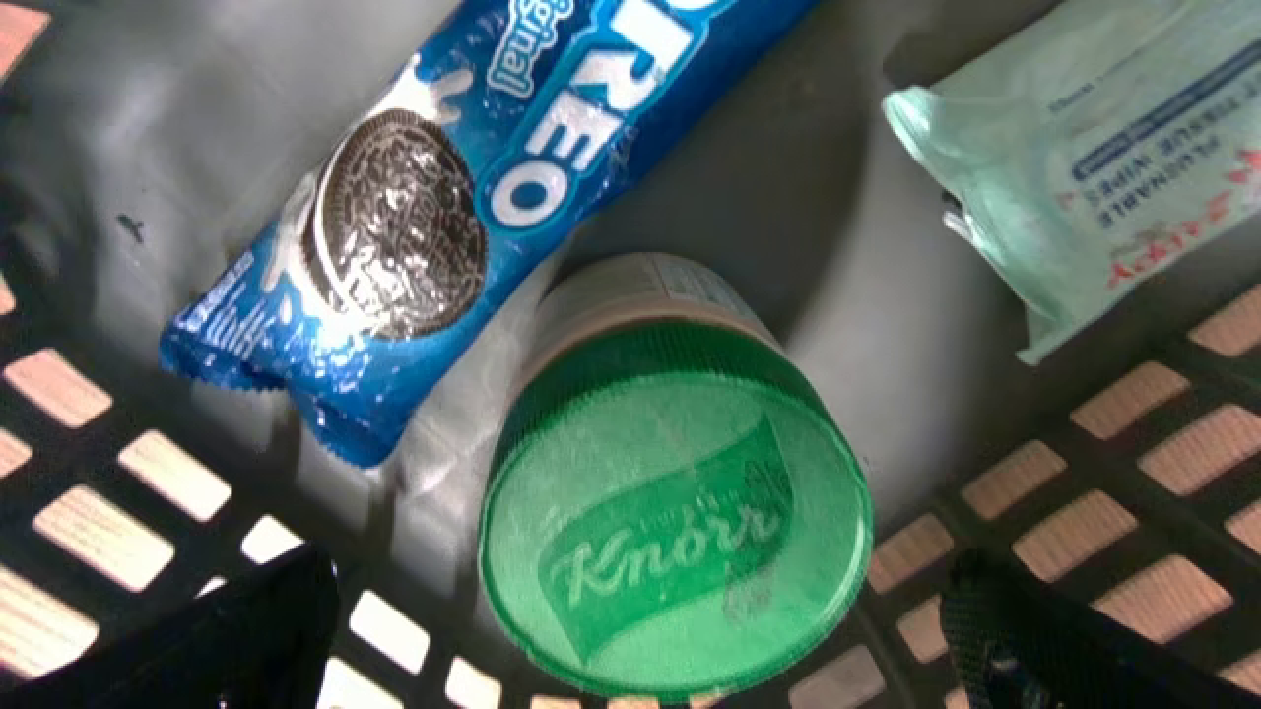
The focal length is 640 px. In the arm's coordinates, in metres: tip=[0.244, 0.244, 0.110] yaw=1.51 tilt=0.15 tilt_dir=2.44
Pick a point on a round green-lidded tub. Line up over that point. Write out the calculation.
Round green-lidded tub: pixel (676, 518)
Going straight down, the gripper lands at: (623, 543)
Gap right in the image ≈ 0.009 m
Gap up in the image ≈ 0.005 m
Image right, in the arm's axes = (cos(yaw), sin(yaw)) = (cos(1.51), sin(1.51)) = (0.061, 0.998)
Image up, in the arm's axes = (-sin(yaw), cos(yaw)) = (-0.998, 0.061)
Move = gap right · image right + gap up · image up = 0.009 · (0.061, 0.998) + 0.005 · (-0.998, 0.061) = (-0.004, 0.009) m
New position = tip + move = (0.244, 0.244) + (-0.004, 0.009) = (0.240, 0.253) m
Distance to move = √((-0.004)² + 0.009²) = 0.010 m
Lined up already (within 0.02 m)? 0.010 < 0.02, so yes
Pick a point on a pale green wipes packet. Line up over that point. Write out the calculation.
Pale green wipes packet: pixel (1088, 134)
Going straight down, the gripper lands at: (623, 543)
Gap right in the image ≈ 0.109 m
Gap up in the image ≈ 0.064 m
Image right, in the arm's axes = (cos(yaw), sin(yaw)) = (cos(1.51), sin(1.51)) = (0.061, 0.998)
Image up, in the arm's axes = (-sin(yaw), cos(yaw)) = (-0.998, 0.061)
Move = gap right · image right + gap up · image up = 0.109 · (0.061, 0.998) + 0.064 · (-0.998, 0.061) = (-0.057, 0.113) m
New position = tip + move = (0.244, 0.244) + (-0.057, 0.113) = (0.187, 0.357) m
Distance to move = √((-0.057)² + 0.113²) = 0.127 m
Lined up already (within 0.02 m)? 0.127 ≥ 0.02, so no
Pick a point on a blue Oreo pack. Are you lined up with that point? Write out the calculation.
Blue Oreo pack: pixel (548, 95)
Going straight down, the gripper lands at: (623, 543)
Gap right in the image ≈ -0.012 m
Gap up in the image ≈ 0.070 m
Image right, in the arm's axes = (cos(yaw), sin(yaw)) = (cos(1.51), sin(1.51)) = (0.061, 0.998)
Image up, in the arm's axes = (-sin(yaw), cos(yaw)) = (-0.998, 0.061)
Move = gap right · image right + gap up · image up = -0.012 · (0.061, 0.998) + 0.070 · (-0.998, 0.061) = (-0.071, -0.008) m
New position = tip + move = (0.244, 0.244) + (-0.071, -0.008) = (0.173, 0.236) m
Distance to move = √((-0.071)² + (-0.008)²) = 0.071 m
Lined up (within 0.02 m)? 0.071 ≥ 0.02, so no
